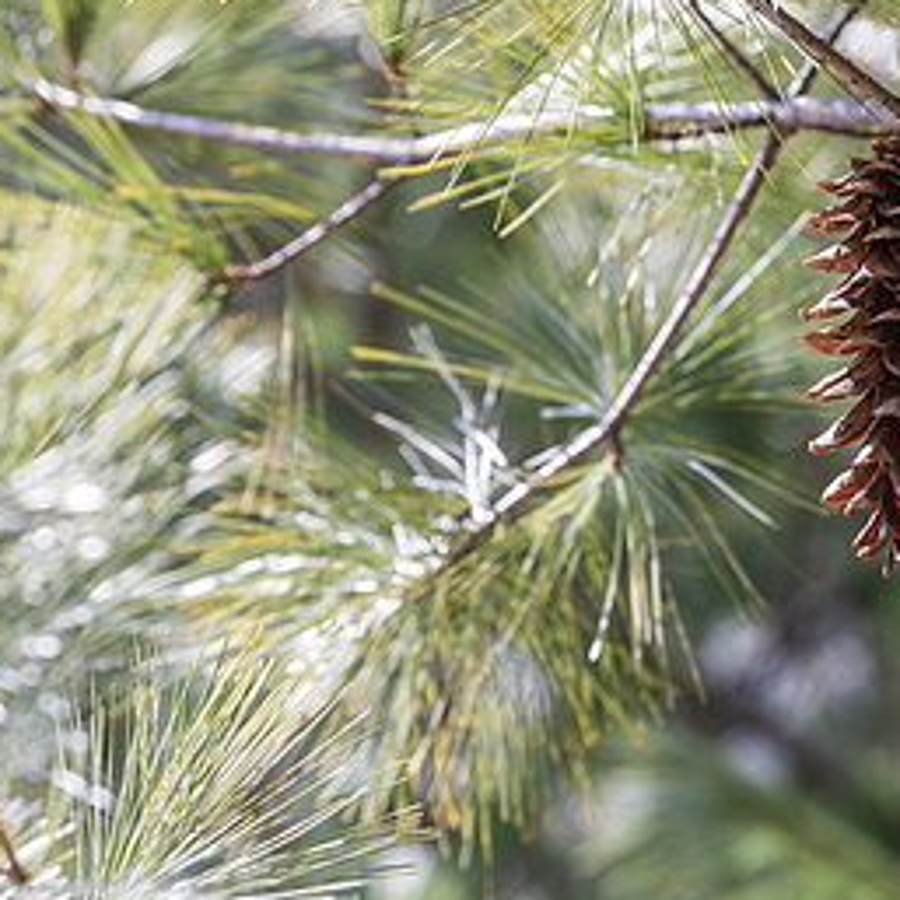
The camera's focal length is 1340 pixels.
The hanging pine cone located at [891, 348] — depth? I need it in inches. Roughly 15.4 in
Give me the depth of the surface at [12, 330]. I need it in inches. Roughly 22.6 in
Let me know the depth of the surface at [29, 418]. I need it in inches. Roughly 22.7 in
